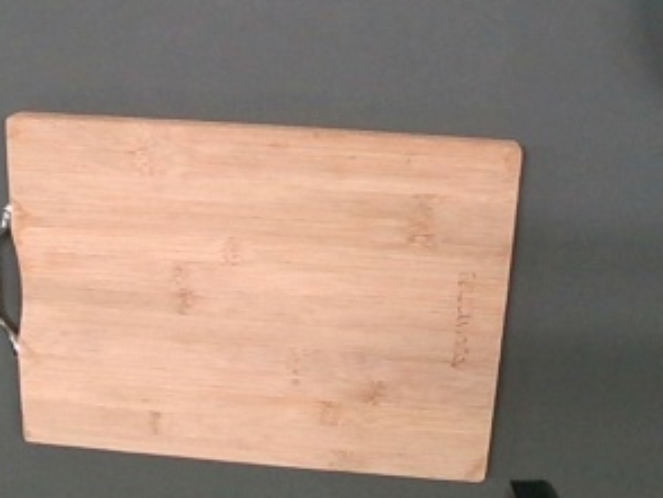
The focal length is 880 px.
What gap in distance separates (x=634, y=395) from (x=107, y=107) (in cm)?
40.2

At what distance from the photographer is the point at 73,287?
1.934 feet

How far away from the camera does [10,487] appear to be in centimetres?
65.5

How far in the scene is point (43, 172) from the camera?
0.565 metres

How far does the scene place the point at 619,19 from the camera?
1.726 ft

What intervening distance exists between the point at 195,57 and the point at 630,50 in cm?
26.9

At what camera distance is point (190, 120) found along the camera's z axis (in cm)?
56.0

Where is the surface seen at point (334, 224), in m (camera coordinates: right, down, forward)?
(0.002, -0.016, 0.563)

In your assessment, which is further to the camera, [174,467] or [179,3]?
[174,467]

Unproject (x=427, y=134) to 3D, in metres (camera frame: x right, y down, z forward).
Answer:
(0.060, -0.073, 0.554)

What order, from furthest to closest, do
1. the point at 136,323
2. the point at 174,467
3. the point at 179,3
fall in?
1. the point at 174,467
2. the point at 136,323
3. the point at 179,3

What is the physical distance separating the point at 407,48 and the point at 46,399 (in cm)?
34.9

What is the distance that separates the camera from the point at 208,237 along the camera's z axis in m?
0.571

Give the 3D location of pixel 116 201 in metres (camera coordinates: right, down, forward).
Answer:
(-0.141, -0.031, 0.568)

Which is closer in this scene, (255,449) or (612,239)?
(612,239)

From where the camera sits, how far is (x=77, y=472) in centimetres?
64.7

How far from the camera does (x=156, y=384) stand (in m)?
0.609

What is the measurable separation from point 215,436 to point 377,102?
25.9 cm

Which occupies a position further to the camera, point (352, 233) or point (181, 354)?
point (181, 354)

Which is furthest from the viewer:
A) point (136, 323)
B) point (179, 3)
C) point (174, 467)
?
point (174, 467)

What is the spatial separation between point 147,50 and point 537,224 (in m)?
0.274

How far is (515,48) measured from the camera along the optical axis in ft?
1.756
